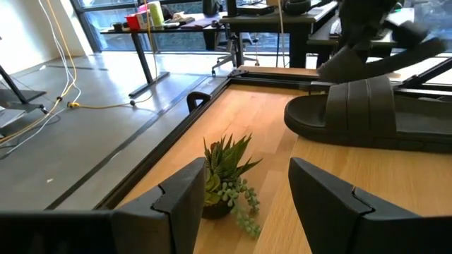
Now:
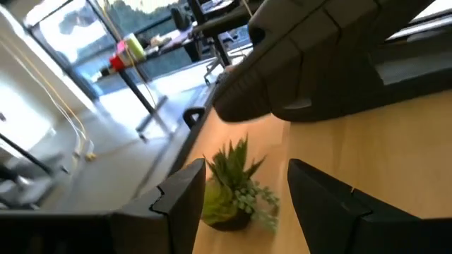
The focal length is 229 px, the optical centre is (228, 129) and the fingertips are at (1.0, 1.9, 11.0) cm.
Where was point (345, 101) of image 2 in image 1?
[356, 133]
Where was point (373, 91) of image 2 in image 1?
[385, 133]
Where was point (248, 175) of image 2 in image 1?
[239, 171]
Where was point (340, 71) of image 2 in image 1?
[362, 105]
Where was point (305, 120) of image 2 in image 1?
[313, 138]
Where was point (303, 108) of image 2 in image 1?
[315, 126]
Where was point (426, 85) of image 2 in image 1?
[431, 144]
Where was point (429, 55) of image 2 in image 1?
[441, 118]
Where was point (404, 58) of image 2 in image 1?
[419, 114]
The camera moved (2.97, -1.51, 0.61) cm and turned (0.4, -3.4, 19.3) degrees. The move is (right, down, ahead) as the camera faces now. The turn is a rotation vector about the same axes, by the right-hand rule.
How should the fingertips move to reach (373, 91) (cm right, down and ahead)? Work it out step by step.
Match in image 1: (385, 133)
Lens distortion: small
With the camera's turn undone = (385, 133) rotated by (-0.4, 3.4, -19.3) degrees = (398, 78)
Parallax in x = 398 - 373 = 25 px
Pixels from centre = 398 - 228 = 170 px
Depth = (focal length · move right - pixels from centre · move ahead) / parallax = (229 · 2.97 - 170 · 0.61) / 25 = (680.13 - 103.7) / 25 = 576.43 / 25 = 23.1 cm
Right of the camera ≈ 14.9 cm
Down from the camera ≈ -3.9 cm
Offset = (right, down, depth) - fingertips = (14.9, -3.9, 23.1) - (1.0, 1.9, 11.0) = (13.9, -5.8, 12.1) cm
Between the fingers? no
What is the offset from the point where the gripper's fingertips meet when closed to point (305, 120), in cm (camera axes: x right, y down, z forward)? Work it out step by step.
Match in image 1: (313, 138)
Lens distortion: small
With the camera's turn undone = (313, 138) rotated by (-0.4, 3.4, -19.3) degrees = (327, 108)
Parallax in x = 327 - 305 = 22 px
Pixels from centre = 327 - 228 = 99 px
Depth = (focal length · move right - pixels from centre · move ahead) / parallax = (229 · 2.97 - 99 · 0.61) / 22 = (680.13 - 60.39) / 22 = 619.74 / 22 = 28.2 cm
Right of the camera = (x - centre x) · depth / focal length = (305 - 228) · 28.2 / 229 = 9.5 cm
Down from the camera = (y - centre y) · depth / focal length = (120 - 129) · 28.2 / 229 = -1.1 cm
Offset = (right, down, depth) - fingertips = (9.5, -1.1, 28.2) - (1.0, 1.9, 11.0) = (8.5, -3.0, 17.2) cm
Between the fingers? no
